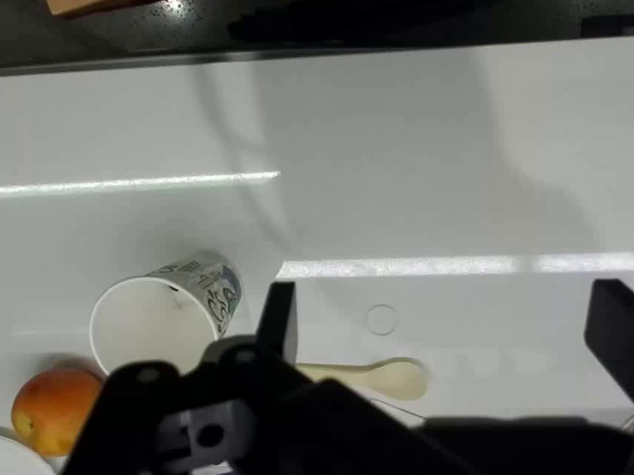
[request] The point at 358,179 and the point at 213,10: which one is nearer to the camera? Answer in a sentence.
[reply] Comparing the point at 358,179 with the point at 213,10, the nearer to the camera is the point at 358,179.
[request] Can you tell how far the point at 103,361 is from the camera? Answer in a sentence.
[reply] Measured from the camera, the point at 103,361 is 39.0 centimetres away.
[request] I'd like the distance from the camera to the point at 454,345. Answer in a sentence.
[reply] The distance from the camera to the point at 454,345 comes out to 46.0 centimetres.
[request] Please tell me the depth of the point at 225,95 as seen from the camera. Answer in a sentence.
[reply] In this image, the depth of the point at 225,95 is roughly 43.8 centimetres.
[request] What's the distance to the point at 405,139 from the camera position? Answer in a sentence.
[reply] The camera sees the point at 405,139 at a depth of 42.5 centimetres.
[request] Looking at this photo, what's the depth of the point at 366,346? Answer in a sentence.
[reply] The point at 366,346 sits 47.1 centimetres from the camera.
